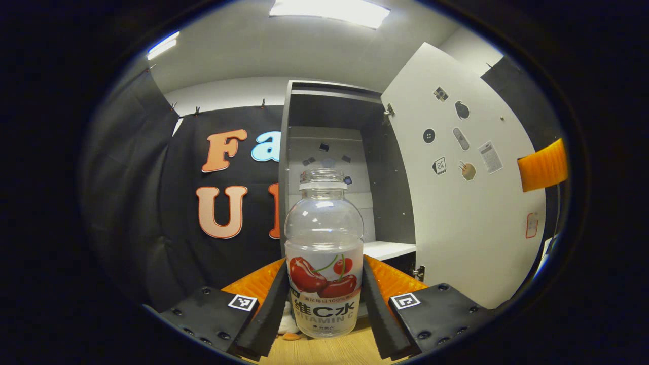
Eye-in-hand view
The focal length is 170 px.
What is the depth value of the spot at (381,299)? 2.6 in
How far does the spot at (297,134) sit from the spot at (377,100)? 16.4 in
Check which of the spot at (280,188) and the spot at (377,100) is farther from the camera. the spot at (377,100)
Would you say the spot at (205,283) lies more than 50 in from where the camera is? no
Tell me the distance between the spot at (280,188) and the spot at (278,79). 54.0 in
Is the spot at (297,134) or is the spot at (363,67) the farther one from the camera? the spot at (363,67)
